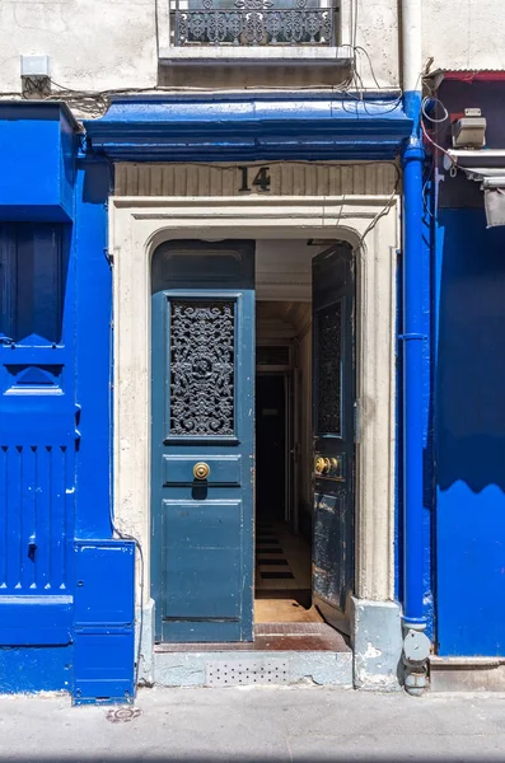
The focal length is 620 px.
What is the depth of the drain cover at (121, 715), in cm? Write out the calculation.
Edges: (105, 716), (141, 713)
True size ≈ 24.1 cm
Apparent size = √((141 − 105)² + (716 − 713)²) = 36 px
Depth = focal length × true size ÷ apparent size = 620 × 24.1 ÷ 36 = 415.1 cm
